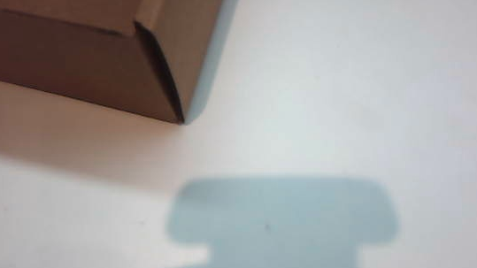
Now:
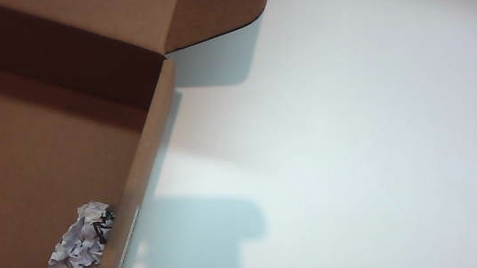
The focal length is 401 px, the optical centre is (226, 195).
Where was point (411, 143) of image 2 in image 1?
out of view
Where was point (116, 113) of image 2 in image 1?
out of view
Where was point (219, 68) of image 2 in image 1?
out of view
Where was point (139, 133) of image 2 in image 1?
out of view
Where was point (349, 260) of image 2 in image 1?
out of view
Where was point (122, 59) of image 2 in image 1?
out of view
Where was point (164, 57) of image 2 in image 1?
out of view
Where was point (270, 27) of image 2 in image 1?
out of view
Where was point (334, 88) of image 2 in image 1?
out of view
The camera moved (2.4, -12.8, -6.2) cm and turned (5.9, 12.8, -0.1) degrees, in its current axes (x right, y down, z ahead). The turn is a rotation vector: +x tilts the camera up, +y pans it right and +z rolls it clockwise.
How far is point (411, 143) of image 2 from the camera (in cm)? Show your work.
In image 1: out of view, so can't triangulate
Depth: about 29.5 cm
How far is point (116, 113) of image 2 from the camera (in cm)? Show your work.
In image 1: out of view, so can't triangulate
Depth: about 26.3 cm
